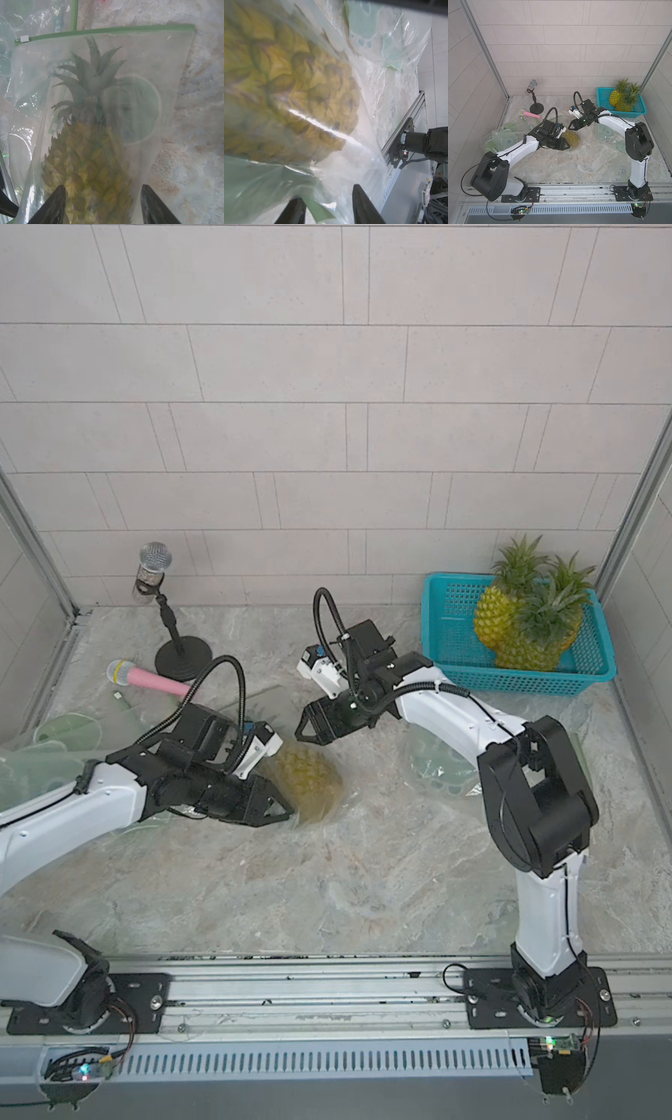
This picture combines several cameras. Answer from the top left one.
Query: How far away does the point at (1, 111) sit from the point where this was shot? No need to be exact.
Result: About 38 centimetres.
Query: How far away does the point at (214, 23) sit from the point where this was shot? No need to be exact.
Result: About 17 centimetres.
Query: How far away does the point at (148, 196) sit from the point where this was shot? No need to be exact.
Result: About 8 centimetres.
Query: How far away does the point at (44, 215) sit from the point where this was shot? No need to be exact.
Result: About 6 centimetres.
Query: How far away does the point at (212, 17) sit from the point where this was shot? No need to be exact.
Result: About 18 centimetres.
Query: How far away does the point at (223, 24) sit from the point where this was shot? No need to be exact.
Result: About 17 centimetres.
